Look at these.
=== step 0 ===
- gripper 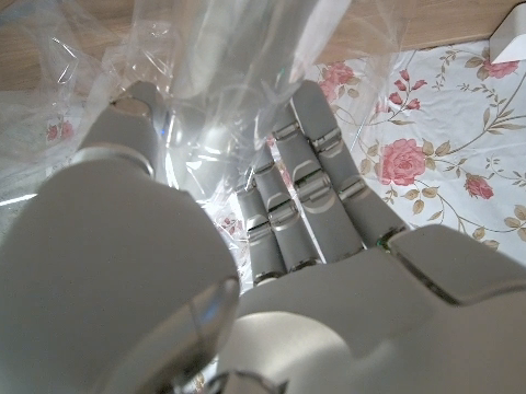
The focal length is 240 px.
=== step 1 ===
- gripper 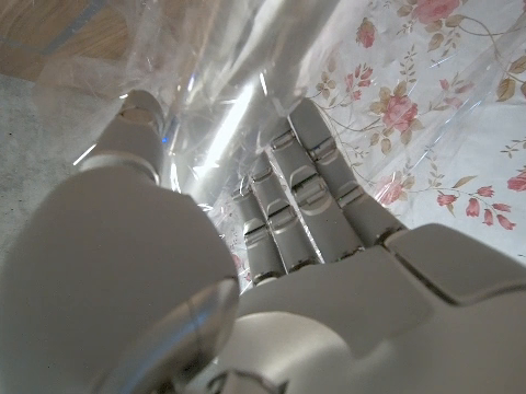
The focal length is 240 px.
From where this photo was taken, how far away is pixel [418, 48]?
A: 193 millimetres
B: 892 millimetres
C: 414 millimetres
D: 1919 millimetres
C
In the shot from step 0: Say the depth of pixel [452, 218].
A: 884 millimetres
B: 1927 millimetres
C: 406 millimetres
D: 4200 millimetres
C
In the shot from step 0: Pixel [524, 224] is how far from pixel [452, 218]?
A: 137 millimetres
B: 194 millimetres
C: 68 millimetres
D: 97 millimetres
D
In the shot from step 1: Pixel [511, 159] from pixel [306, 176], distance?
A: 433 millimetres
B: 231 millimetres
A
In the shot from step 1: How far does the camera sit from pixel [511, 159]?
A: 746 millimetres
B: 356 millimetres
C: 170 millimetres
B
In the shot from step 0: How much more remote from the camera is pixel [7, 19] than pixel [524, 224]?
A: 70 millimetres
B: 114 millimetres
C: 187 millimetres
A
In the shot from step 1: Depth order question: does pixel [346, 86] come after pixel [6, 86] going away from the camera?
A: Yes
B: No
B
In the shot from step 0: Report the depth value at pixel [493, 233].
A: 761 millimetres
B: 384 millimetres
B
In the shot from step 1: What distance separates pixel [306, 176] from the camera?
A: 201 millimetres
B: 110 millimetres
B
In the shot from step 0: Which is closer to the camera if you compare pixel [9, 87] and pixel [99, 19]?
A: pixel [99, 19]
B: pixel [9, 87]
A
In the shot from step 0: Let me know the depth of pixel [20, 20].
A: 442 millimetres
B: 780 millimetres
A
